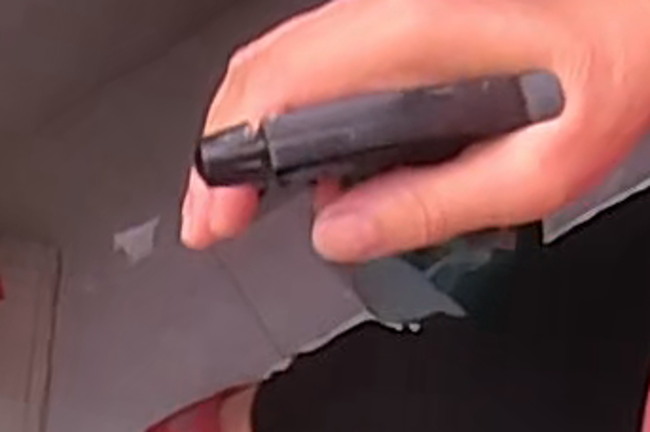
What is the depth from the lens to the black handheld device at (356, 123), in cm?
30.2
